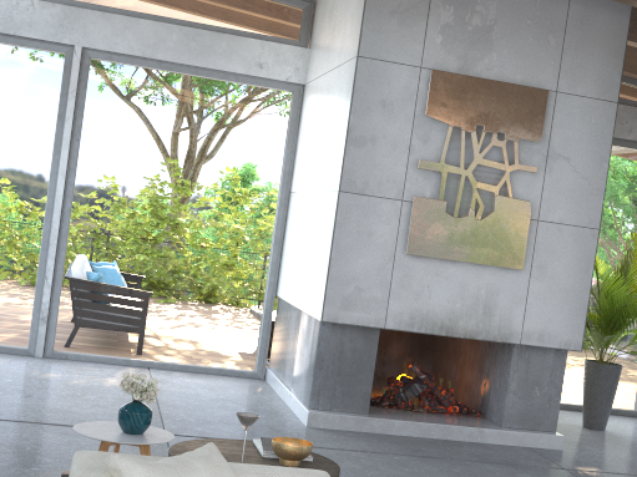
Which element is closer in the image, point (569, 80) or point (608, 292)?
point (569, 80)

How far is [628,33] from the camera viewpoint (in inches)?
346

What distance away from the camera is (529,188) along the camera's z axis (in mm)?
8186

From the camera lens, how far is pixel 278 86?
993cm

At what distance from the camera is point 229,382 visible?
954 centimetres

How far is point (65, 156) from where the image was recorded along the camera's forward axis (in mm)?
9589

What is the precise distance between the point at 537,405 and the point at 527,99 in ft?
7.67

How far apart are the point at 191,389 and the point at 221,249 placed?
1496 mm

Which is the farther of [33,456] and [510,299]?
[510,299]

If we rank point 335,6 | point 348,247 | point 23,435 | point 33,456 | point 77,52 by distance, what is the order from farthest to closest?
point 77,52 → point 335,6 → point 348,247 → point 23,435 → point 33,456

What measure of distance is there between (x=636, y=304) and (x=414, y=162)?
250cm

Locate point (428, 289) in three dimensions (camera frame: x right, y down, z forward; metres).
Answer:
(0.81, 0.38, 8.07)

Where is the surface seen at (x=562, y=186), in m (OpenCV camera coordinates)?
(1.84, -0.39, 8.23)

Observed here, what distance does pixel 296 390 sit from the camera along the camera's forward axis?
8.62m

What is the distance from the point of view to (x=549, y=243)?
8.23 meters

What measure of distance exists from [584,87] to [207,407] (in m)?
3.69

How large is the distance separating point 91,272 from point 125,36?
2049 millimetres

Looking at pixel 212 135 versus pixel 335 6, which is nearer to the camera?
pixel 335 6

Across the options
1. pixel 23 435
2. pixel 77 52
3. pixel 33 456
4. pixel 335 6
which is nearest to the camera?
pixel 33 456

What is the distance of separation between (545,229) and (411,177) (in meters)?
1.11

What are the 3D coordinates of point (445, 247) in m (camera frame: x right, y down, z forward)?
(0.93, 0.06, 8.04)

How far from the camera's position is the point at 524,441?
825cm

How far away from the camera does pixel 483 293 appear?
8.15m
